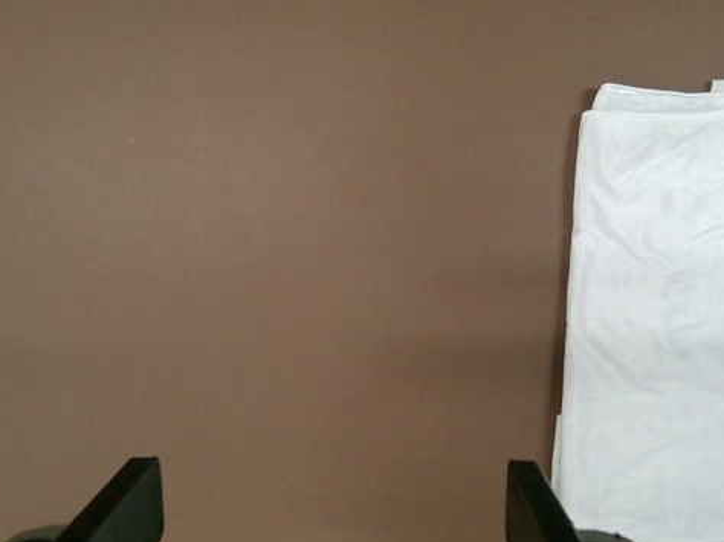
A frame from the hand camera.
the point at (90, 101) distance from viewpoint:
0.588 m
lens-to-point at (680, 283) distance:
0.585 m
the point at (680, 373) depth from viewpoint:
0.589 m
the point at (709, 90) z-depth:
0.575 m
